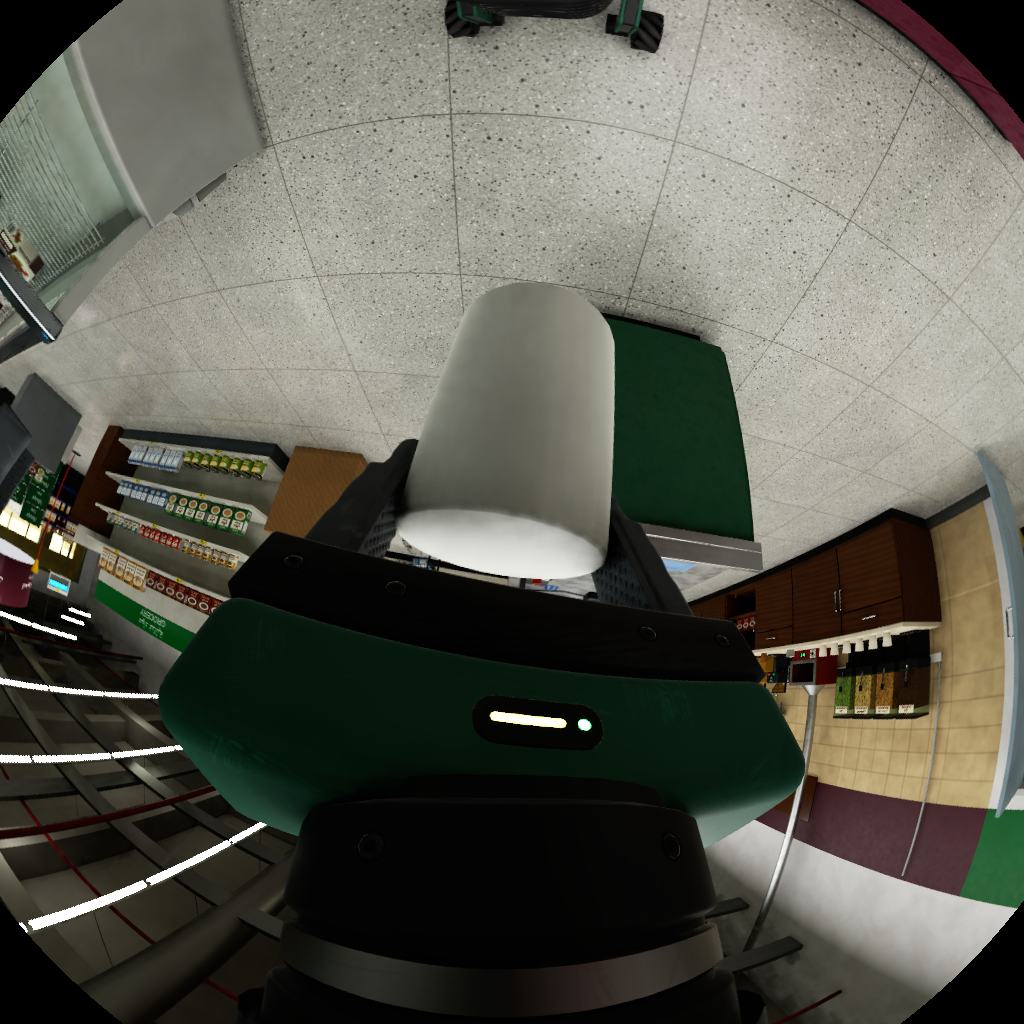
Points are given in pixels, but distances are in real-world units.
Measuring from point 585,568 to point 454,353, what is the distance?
10.1cm

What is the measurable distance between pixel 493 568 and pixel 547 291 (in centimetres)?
12.3

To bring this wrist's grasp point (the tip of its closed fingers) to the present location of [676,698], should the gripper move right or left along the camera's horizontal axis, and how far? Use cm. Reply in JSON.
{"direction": "right", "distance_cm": 3.2}

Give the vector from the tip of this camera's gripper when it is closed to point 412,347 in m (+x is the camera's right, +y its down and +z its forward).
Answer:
(-0.438, -0.718, 1.393)

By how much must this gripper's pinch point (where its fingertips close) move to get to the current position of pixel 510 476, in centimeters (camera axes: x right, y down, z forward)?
(0.4, 0.3, -7.4)

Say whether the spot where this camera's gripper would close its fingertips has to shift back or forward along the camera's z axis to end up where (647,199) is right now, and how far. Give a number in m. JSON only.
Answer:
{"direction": "forward", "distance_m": 0.628}

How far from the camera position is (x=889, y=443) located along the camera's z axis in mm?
1387

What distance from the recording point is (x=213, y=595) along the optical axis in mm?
2236

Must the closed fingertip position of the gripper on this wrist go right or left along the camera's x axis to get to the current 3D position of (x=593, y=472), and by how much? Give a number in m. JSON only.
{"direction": "right", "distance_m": 0.031}

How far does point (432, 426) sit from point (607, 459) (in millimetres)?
64

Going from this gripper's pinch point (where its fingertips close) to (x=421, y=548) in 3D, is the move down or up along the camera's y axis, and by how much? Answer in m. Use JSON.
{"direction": "down", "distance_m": 0.029}

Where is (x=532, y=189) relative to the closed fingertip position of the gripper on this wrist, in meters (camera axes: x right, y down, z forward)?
(0.064, -0.927, 0.670)

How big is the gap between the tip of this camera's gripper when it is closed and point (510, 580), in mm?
1415

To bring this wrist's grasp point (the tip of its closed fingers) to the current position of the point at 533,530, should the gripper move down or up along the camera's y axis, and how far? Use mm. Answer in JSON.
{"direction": "down", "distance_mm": 19}

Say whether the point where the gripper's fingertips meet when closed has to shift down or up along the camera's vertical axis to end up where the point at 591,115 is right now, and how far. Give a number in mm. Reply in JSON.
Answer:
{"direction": "up", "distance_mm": 1005}

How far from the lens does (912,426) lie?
1.210m

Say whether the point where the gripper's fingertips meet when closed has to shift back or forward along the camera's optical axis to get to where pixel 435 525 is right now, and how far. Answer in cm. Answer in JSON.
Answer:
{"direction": "back", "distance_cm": 5.9}

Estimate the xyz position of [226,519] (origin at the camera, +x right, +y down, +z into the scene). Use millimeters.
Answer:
(-2225, 58, 2452)

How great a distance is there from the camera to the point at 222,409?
2.229 meters

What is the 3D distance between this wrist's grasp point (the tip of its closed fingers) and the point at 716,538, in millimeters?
872
